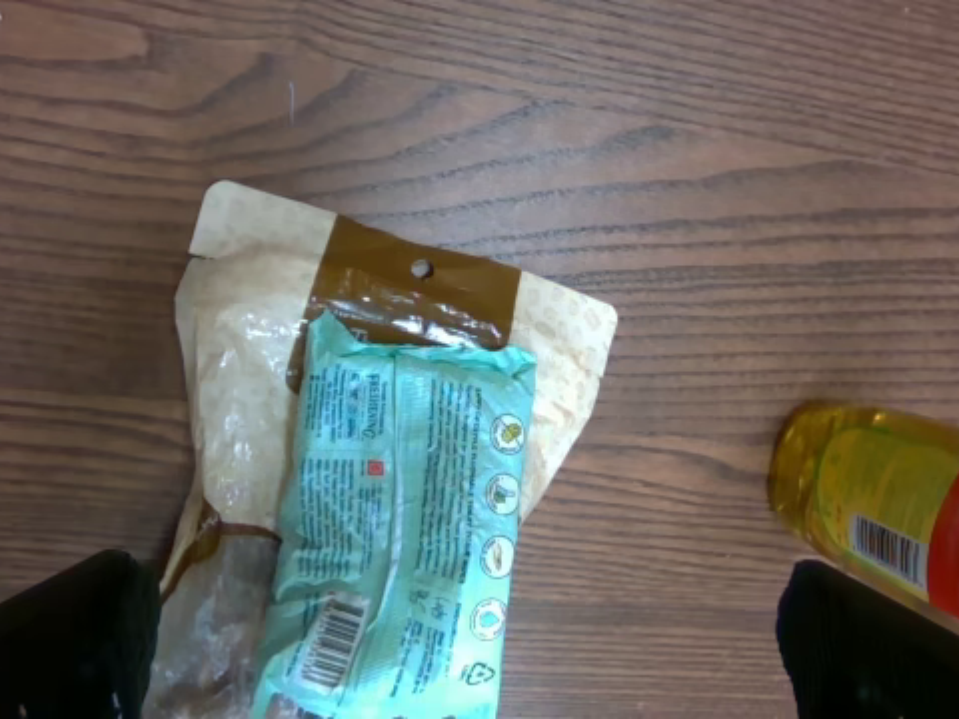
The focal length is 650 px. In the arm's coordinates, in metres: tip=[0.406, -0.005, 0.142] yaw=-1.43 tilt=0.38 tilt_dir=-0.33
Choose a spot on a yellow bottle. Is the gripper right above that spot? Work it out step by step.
Yellow bottle: pixel (944, 526)
Going straight down, the gripper lands at: (394, 428)
Offset right in the picture ~ 0.176 m
Offset up in the picture ~ -0.033 m
Picture right, in the arm's axes = (cos(yaw), sin(yaw)) = (cos(-1.43), sin(-1.43)) = (0.140, -0.990)
Picture up, in the arm's axes = (-sin(yaw), cos(yaw)) = (0.990, 0.140)
Move = offset right * picture right + offset up * picture up = 0.176 * (0.140, -0.990) + (-0.033) * (0.990, 0.140) = (-0.008, -0.179) m
Target = tip + move = (0.406, -0.005) + (-0.008, -0.179) = (0.398, -0.184) m
Length of the move = sqrt((-0.008)**2 + (-0.179)**2) = 0.179 m
Lined up (within 0.02 m)? 0.179 >= 0.02, so no
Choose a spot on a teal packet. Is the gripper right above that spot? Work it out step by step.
Teal packet: pixel (384, 638)
Going straight down, the gripper lands at: (394, 428)
Offset right in the picture ~ -0.005 m
Offset up in the picture ~ -0.064 m
Picture right, in the arm's axes = (cos(yaw), sin(yaw)) = (cos(-1.43), sin(-1.43)) = (0.140, -0.990)
Picture up, in the arm's axes = (-sin(yaw), cos(yaw)) = (0.990, 0.140)
Move = offset right * picture right + offset up * picture up = -0.005 * (0.140, -0.990) + (-0.064) * (0.990, 0.140) = (-0.064, -0.004) m
Target = tip + move = (0.406, -0.005) + (-0.064, -0.004) = (0.342, -0.009) m
Length of the move = sqrt((-0.064)**2 + (-0.004)**2) = 0.064 m
Lined up (within 0.02 m)? 0.064 >= 0.02, so no
